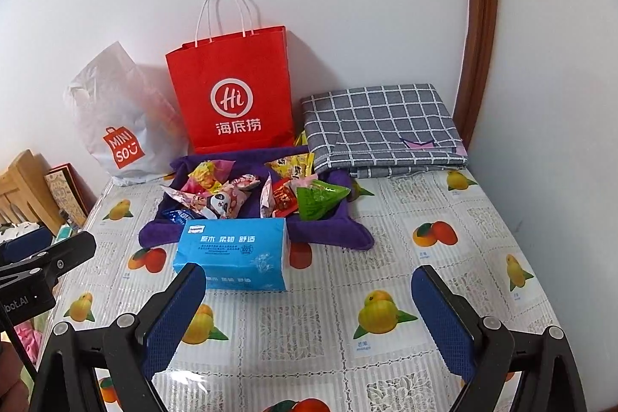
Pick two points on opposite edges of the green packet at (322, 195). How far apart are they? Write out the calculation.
Real size: about 8.1 cm
Endpoints: (298, 208), (343, 186)
Size in pixels = sqrt((343 - 298)^2 + (208 - 186)^2) = 50 px
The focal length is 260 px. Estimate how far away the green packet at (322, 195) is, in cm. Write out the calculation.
Distance = focal length * real size / size in pixels = 260 * 8.1 / 50 = 42.1 cm
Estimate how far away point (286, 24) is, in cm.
47.6
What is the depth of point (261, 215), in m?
0.43
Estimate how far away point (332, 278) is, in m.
0.35
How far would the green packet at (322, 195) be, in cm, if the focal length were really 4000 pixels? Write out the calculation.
Distance = focal length * real size / size in pixels = 4000 * 8.1 / 50 = 648.0 cm
